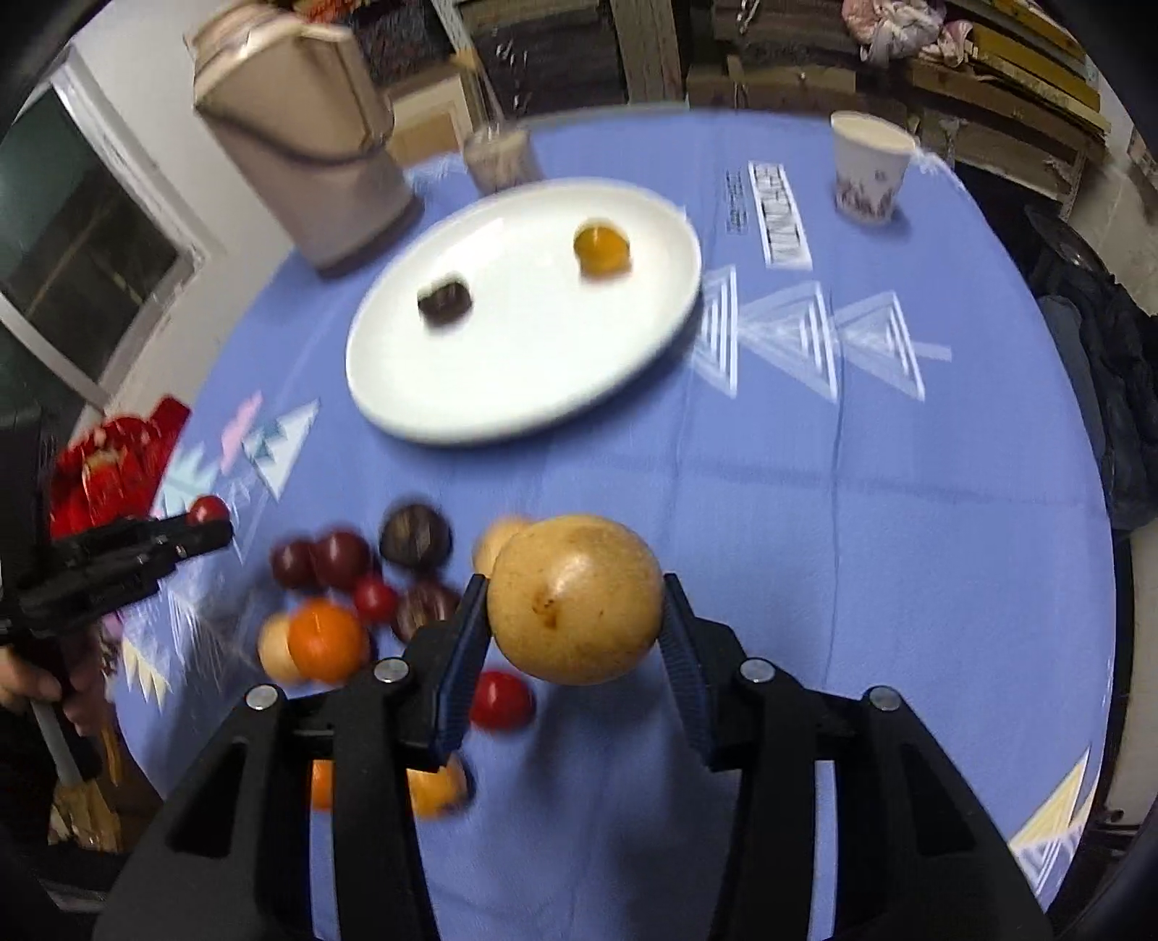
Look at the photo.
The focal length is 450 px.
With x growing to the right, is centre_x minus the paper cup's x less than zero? Yes.
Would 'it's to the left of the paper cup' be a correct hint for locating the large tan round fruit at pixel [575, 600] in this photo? Yes.
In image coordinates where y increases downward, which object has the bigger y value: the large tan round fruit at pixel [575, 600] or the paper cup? The large tan round fruit.
